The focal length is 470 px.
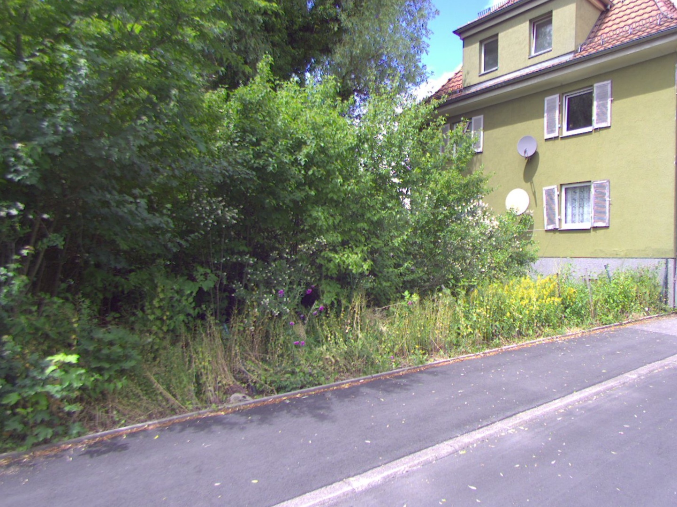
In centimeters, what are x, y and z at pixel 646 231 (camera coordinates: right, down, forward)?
(818, -56, 1175)

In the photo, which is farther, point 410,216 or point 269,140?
point 410,216

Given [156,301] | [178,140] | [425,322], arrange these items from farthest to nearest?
[425,322] → [178,140] → [156,301]

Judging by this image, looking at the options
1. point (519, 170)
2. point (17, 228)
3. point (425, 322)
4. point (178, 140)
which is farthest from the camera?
point (519, 170)

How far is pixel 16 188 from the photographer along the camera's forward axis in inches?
156

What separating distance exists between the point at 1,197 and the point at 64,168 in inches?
19.9

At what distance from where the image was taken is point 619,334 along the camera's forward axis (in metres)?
8.08

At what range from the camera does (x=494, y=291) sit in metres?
8.06

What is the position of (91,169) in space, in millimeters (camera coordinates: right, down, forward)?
(-2132, -703, 4236)

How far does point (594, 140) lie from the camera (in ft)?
42.3

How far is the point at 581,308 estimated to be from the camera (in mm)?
8969

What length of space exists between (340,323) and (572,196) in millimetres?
10345

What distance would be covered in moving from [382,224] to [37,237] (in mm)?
4524

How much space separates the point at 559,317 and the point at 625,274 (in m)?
3.42

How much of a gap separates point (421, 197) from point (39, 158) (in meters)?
6.31

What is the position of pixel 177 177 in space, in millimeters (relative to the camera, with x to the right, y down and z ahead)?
(-1879, -861, 5655)

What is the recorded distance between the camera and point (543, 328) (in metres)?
7.93

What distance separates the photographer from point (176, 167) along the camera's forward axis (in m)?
5.07

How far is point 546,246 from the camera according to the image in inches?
554

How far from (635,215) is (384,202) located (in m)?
8.71

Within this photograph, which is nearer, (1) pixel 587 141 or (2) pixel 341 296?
(2) pixel 341 296

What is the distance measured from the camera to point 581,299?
29.2 feet

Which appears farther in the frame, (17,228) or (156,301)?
(156,301)
